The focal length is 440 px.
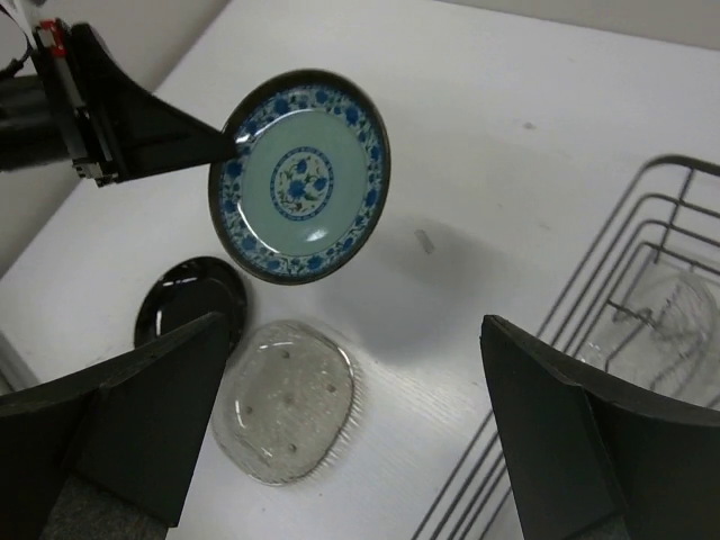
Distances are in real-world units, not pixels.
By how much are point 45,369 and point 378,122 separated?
541mm

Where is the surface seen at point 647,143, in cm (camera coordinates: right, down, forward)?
(26.6, -11.8, 41.8)

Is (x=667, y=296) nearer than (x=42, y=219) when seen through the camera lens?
Yes

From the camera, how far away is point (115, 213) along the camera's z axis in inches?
24.63

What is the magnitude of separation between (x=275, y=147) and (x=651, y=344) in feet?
1.099

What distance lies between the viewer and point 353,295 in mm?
454

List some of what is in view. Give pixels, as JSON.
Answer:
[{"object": "clear plate", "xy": [666, 326]}]

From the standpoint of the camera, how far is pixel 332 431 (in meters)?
0.407

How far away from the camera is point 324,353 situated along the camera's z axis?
0.439m

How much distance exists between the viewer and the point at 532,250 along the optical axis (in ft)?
1.357

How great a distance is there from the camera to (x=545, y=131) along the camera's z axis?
1.507 feet

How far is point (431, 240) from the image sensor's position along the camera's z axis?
1.479 ft

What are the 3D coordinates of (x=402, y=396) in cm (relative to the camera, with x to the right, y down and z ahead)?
(2.9, 11.7, 39.9)

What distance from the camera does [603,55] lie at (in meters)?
0.472

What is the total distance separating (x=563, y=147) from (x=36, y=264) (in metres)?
0.719

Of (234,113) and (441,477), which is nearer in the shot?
(234,113)

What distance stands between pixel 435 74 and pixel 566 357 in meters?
0.505

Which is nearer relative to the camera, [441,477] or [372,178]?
[372,178]
